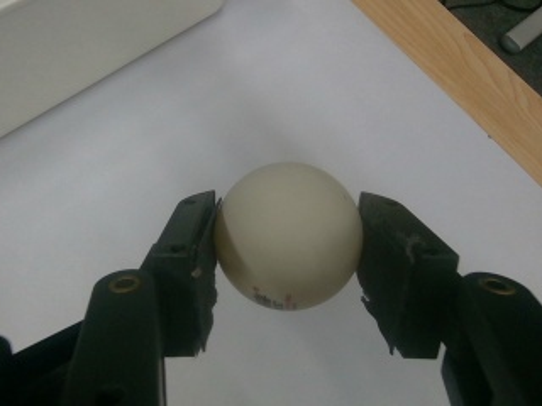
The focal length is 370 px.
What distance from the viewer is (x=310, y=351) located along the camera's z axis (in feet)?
0.799

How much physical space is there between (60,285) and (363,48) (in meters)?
0.296

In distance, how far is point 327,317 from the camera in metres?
0.251

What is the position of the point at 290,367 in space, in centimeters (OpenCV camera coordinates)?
(1.2, 10.7, 23.8)

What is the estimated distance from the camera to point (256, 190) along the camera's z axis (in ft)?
0.308

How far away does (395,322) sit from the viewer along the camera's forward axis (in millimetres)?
79

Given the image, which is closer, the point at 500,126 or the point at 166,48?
the point at 166,48

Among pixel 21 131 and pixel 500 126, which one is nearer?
pixel 21 131

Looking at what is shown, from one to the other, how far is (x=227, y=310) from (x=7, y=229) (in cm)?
15.2

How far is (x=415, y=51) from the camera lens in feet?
1.155

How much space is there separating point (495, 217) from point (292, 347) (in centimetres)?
19.0

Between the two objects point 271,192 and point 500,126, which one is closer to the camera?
point 271,192

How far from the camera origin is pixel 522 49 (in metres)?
1.232

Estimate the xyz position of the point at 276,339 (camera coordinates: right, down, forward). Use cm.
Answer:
(0.4, 8.9, 24.1)

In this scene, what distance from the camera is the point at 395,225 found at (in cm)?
8.6

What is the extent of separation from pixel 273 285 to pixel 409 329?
3.0 cm

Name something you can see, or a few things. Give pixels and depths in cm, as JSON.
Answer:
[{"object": "single cream-white ball", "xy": [290, 234], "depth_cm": 8.7}]

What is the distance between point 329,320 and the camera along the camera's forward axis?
0.824 feet
